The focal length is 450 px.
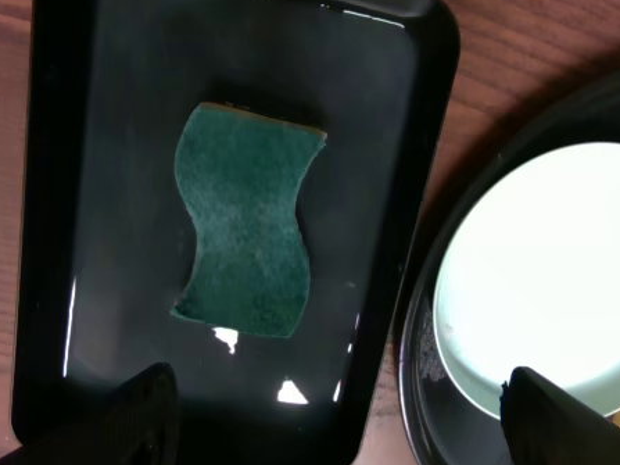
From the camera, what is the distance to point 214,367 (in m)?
0.28

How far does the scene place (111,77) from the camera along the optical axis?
239mm

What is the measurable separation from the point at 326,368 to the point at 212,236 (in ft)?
0.38

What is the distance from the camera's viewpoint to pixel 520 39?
24.9 cm

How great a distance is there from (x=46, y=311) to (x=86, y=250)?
3.7 cm

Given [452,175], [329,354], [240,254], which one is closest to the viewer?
[240,254]

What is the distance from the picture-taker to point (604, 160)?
252 millimetres

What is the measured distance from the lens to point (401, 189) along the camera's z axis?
25.7 centimetres

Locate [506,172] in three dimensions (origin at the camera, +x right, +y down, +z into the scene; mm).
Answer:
(116, -35, 256)

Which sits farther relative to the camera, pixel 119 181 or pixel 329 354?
pixel 329 354

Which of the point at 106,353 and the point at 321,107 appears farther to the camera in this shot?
the point at 106,353

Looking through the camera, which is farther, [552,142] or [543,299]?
[543,299]

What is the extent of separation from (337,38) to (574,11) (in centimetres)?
14.0

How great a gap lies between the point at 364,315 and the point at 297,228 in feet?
0.24

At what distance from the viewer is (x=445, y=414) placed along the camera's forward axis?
0.30m

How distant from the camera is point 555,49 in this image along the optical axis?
25.1 cm

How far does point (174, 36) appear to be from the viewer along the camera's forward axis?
9.31 inches

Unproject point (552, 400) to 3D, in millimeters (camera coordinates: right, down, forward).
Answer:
(45, 31, 80)

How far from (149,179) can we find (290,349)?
131mm

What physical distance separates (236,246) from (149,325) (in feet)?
0.27

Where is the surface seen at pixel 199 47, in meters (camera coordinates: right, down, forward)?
(-0.057, -0.096, 0.238)

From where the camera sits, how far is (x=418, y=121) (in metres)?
0.25

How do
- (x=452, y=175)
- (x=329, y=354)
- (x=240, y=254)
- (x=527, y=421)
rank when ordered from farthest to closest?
(x=329, y=354), (x=452, y=175), (x=240, y=254), (x=527, y=421)
